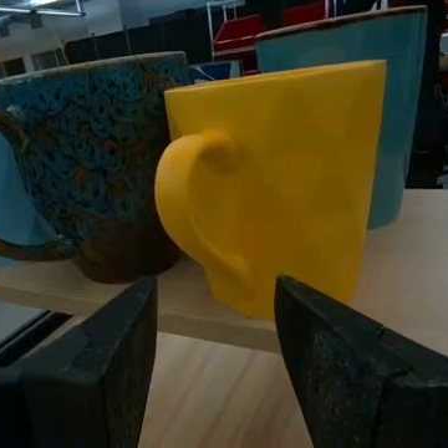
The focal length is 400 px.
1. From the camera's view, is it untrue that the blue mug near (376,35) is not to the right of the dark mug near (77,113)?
Yes
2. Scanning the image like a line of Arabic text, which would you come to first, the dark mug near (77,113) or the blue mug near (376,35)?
The blue mug
